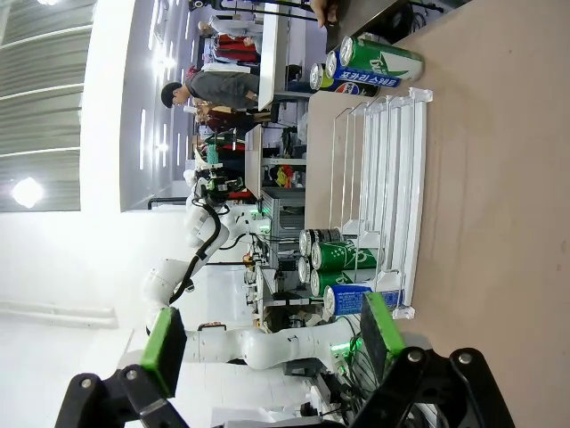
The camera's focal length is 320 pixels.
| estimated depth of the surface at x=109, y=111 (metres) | 3.64 |
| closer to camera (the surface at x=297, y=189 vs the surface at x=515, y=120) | surface at x=515, y=120 |
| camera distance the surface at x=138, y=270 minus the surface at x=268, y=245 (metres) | 1.18 |
